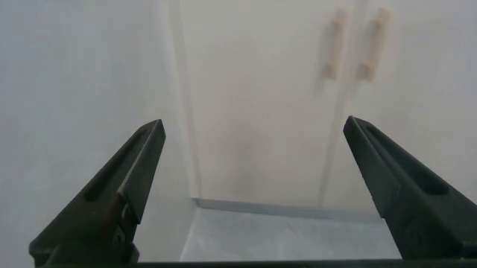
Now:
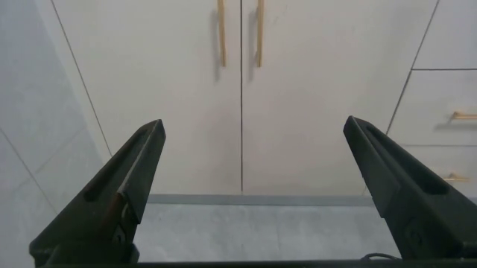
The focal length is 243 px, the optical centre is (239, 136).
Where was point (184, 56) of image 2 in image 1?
[288, 69]
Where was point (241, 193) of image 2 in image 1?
[316, 205]
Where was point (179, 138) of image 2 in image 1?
[265, 148]
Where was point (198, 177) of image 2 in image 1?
[275, 187]
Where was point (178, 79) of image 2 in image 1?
[277, 90]
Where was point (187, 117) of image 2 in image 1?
[278, 127]
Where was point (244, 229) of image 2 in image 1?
[316, 242]
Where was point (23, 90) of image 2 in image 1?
[145, 97]
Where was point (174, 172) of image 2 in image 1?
[253, 181]
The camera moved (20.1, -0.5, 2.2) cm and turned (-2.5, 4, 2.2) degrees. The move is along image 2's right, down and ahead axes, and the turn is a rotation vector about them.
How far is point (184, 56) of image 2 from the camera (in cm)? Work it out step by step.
Same point in image 1: (288, 69)
Lens distortion: small
With the camera's turn undone = (288, 69) rotated by (2.5, -4, -2.2) degrees = (268, 57)
Parallax in x = 268 - 184 = 84 px
Pixels from centre = 268 - 239 = 29 px
Depth = (focal length * move right - pixels from centre * move ahead) / parallax = (243 * 20.1 - 29 * 2.2) / 84 = (4884.3 - 63.8) / 84 = 4820.5 / 84 = 57.4 cm
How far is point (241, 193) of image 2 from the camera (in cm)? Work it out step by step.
Same point in image 1: (316, 205)
Lens distortion: small
With the camera's turn undone = (316, 205) rotated by (2.5, -4, -2.2) degrees = (299, 190)
Parallax in x = 299 - 241 = 58 px
Pixels from centre = 299 - 239 = 60 px
Depth = (focal length * move right - pixels from centre * move ahead) / parallax = (243 * 20.1 - 60 * 2.2) / 58 = (4884.3 - 132) / 58 = 4752.3 / 58 = 81.9 cm
